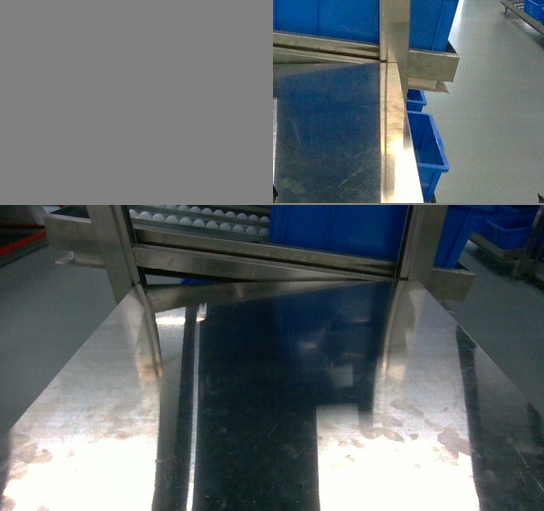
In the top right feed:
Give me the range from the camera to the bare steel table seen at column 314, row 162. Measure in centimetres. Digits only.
42.9
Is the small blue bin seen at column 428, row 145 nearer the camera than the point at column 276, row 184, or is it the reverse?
point at column 276, row 184
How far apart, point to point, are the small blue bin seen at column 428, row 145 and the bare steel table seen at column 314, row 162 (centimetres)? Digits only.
89.0
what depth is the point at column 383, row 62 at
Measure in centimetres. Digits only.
75.4
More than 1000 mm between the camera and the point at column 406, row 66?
No.
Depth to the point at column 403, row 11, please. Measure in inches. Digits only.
27.5
